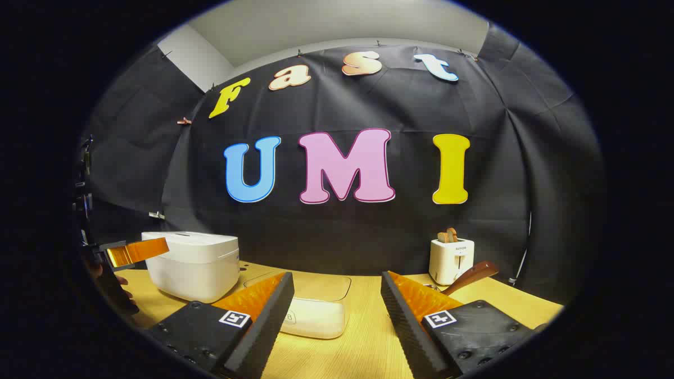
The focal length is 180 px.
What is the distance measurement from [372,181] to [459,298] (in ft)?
1.832

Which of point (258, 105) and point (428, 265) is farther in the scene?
point (258, 105)

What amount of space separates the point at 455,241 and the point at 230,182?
1.001 m

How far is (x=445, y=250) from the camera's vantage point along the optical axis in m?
0.468

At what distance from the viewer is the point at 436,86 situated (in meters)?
0.635

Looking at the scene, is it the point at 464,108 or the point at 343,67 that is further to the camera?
the point at 343,67

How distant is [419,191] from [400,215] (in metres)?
0.131

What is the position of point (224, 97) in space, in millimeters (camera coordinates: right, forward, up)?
(-740, 874, 706)

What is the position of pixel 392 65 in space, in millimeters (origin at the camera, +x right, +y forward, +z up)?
(290, 690, 735)

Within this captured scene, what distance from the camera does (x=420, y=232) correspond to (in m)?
0.638

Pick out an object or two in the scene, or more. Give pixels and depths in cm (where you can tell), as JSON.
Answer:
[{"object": "white toaster", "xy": [451, 260], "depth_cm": 44.8}, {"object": "low white box", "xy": [316, 317]}, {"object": "rice cooker", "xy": [193, 266], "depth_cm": 26.6}, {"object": "brown wooden spoon handle", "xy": [471, 276]}]

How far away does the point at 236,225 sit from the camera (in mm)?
763

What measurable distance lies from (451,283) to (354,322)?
0.361m

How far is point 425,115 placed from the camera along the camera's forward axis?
63.6cm

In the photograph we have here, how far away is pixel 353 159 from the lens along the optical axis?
2.233 ft

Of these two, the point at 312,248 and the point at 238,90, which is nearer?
the point at 312,248

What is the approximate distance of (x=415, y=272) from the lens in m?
0.634

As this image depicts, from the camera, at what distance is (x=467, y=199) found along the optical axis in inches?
23.20
